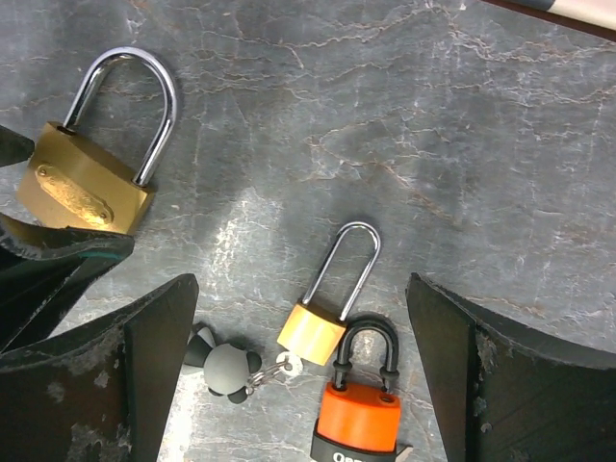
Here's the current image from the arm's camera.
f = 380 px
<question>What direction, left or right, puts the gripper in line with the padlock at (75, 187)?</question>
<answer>left</answer>
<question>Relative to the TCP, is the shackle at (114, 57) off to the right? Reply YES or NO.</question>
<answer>NO</answer>
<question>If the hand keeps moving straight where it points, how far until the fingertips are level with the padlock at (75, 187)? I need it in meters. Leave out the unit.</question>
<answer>0.066</answer>
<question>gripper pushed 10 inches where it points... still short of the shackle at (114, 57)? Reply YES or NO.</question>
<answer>NO</answer>
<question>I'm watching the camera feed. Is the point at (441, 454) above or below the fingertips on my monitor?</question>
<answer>below</answer>
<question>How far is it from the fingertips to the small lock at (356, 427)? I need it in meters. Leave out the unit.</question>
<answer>0.100</answer>
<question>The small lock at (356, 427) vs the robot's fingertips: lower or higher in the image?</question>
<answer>lower</answer>
